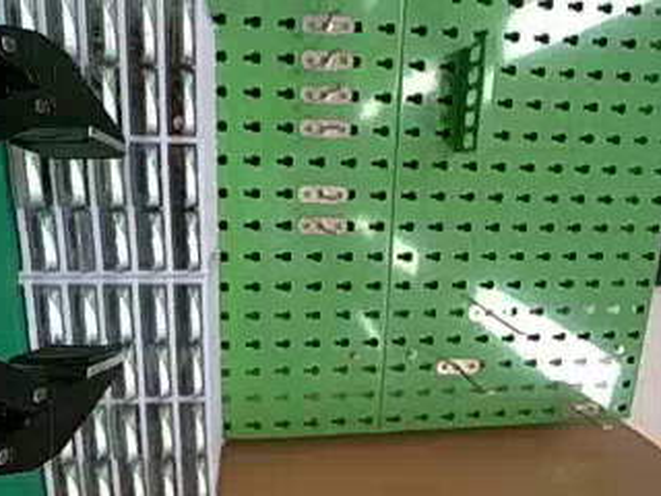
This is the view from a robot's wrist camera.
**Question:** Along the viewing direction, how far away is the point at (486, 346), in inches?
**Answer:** around 34.6in

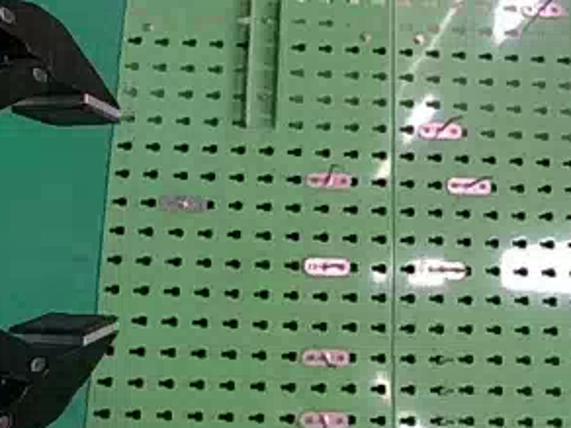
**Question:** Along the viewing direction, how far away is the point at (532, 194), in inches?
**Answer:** around 32.0in

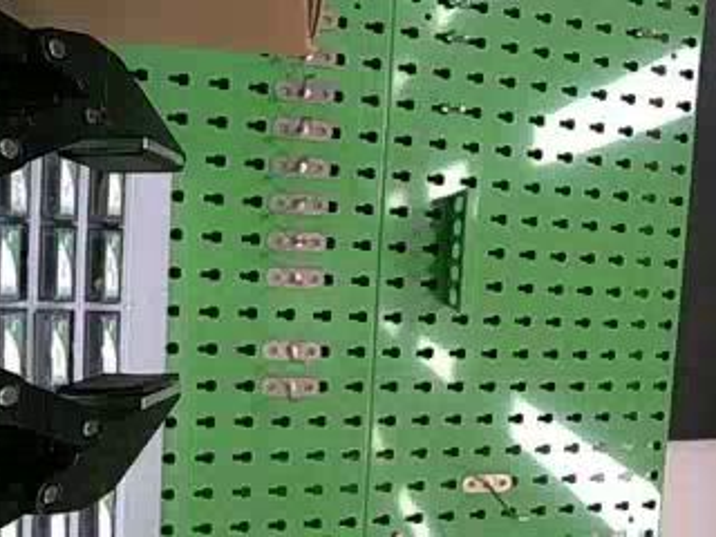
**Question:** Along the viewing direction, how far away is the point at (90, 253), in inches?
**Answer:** around 21.2in

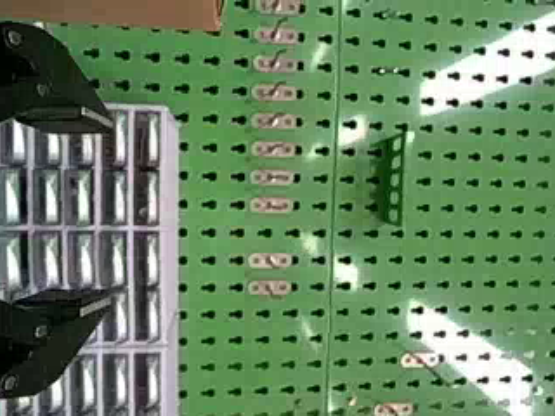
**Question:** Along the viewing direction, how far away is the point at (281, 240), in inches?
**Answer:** around 29.5in

